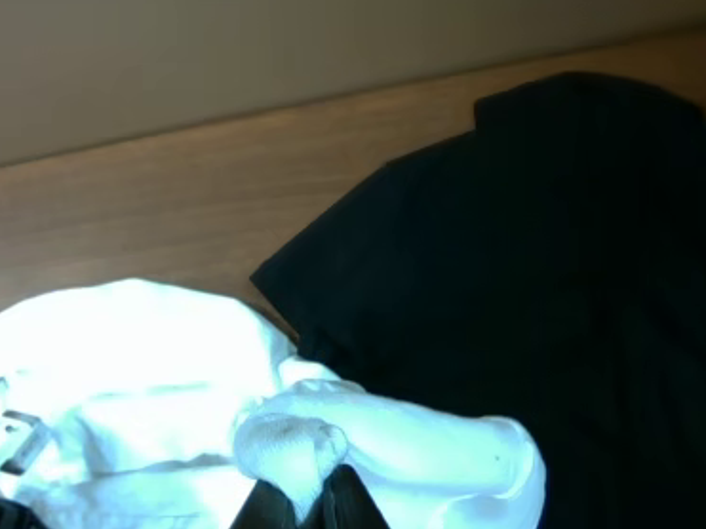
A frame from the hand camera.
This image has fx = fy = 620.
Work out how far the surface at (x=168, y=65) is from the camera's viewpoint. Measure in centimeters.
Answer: 57 centimeters.
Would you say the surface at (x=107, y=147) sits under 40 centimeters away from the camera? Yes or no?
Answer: No.
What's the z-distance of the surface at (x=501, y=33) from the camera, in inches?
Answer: 23 inches.
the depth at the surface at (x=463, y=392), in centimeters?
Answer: 50 centimeters.
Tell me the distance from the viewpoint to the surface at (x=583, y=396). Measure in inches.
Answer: 19 inches.
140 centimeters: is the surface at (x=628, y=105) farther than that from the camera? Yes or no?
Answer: No.
